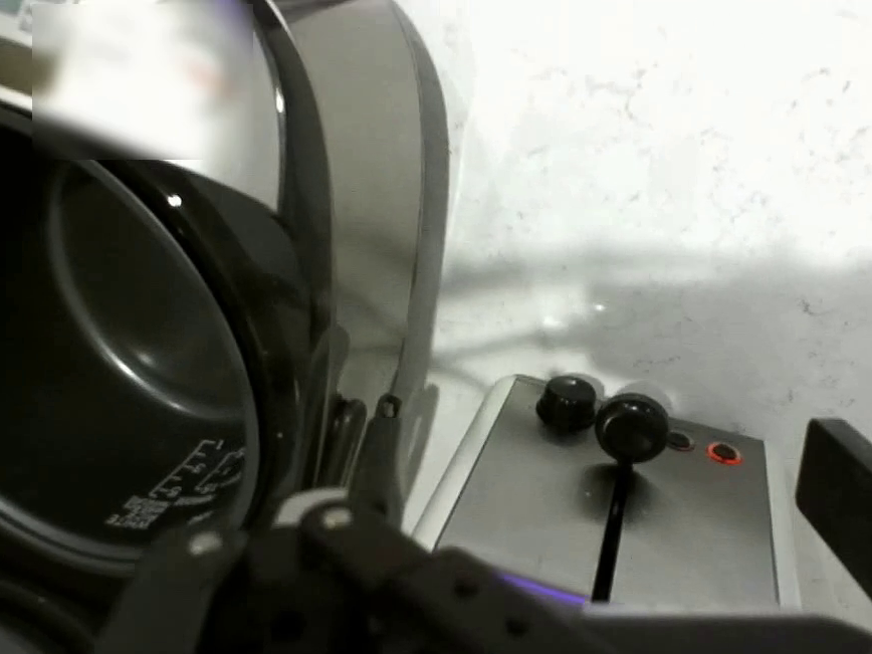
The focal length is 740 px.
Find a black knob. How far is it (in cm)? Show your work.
Pixel: (565, 405)
Edges: (555, 431), (582, 378)
Size in the image = √((582 - 555)² + (431 - 378)²) = 59 px
True size ≈ 3.0 cm
Depth = focal length · true size / size in the image = 740 · 3.0 / 59 = 37.6 cm
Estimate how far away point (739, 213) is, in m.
0.350
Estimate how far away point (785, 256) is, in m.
0.353
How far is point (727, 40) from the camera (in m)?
0.319
